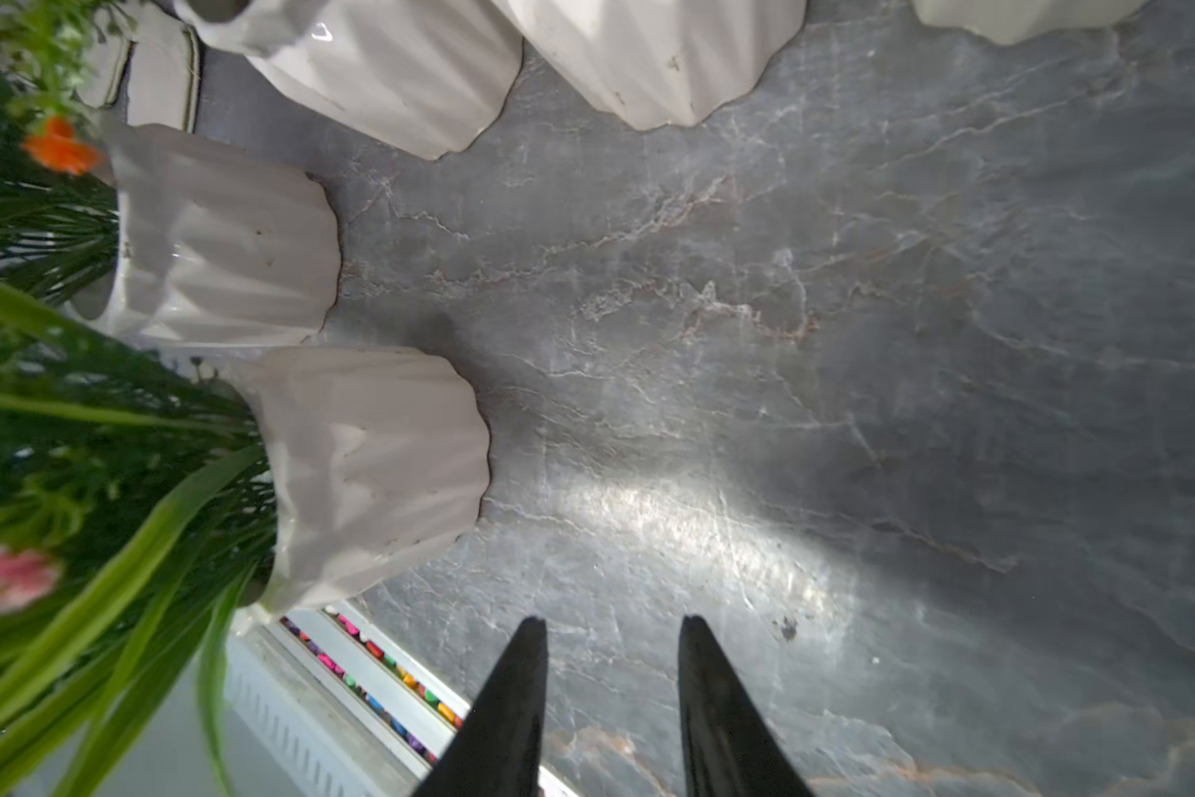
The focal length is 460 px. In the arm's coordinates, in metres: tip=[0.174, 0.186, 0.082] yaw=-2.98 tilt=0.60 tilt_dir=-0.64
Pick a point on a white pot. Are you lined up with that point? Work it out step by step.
White pot: at (404, 64)
Where the gripper would land, going straight down: (700, 532)
Offset right in the image ~ -0.087 m
Offset up in the image ~ 0.146 m
Image right, in the arm's axes = (cos(yaw), sin(yaw)) = (cos(-2.98), sin(-2.98)) = (-0.987, -0.161)
Image up, in the arm's axes = (-sin(yaw), cos(yaw)) = (0.161, -0.987)
Move = offset right * image right + offset up * image up = -0.087 * (-0.987, -0.161) + 0.146 * (0.161, -0.987) = (0.109, -0.130) m
Goal = tip + move = (0.174, 0.186) + (0.109, -0.130) = (0.283, 0.056) m
Length of the move = sqrt(0.109**2 + (-0.130)**2) = 0.170 m
Lined up (within 0.02 m)? 0.170 >= 0.02, so no
